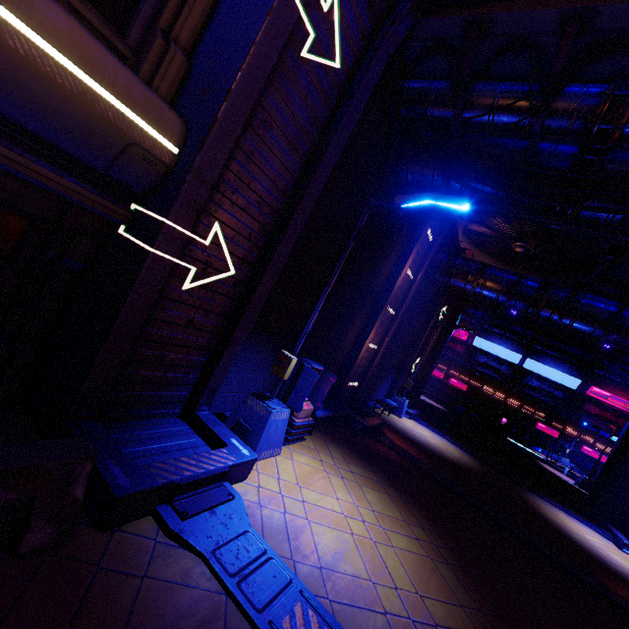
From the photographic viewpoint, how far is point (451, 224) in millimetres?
13312

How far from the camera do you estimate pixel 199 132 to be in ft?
13.5

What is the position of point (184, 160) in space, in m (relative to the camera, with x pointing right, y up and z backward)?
(-1.71, 2.03, -4.14)

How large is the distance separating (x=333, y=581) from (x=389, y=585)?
107 centimetres

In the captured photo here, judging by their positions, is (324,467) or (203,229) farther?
(324,467)

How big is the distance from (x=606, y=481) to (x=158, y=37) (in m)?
33.7

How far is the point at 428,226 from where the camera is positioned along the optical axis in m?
11.8

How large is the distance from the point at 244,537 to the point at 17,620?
2.28 m

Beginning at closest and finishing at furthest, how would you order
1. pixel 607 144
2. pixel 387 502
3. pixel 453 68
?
pixel 607 144, pixel 453 68, pixel 387 502

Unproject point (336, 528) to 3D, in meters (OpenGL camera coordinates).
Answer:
(0.38, -3.68, -5.42)

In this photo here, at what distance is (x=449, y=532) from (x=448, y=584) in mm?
2085

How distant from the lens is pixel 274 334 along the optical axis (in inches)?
300

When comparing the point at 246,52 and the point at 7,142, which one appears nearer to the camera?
the point at 7,142

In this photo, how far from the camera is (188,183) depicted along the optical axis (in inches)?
160

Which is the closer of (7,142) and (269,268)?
(7,142)

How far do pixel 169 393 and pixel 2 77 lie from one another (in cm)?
445

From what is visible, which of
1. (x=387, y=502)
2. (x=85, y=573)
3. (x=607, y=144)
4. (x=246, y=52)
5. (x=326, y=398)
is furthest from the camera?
(x=326, y=398)

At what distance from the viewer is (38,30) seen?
9.41 ft

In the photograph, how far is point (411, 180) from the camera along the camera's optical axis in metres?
8.29

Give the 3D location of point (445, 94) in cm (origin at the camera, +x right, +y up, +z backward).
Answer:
(278, 465, -666)

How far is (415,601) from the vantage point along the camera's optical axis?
466 centimetres

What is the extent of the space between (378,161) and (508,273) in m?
9.43

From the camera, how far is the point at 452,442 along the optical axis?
1777 cm
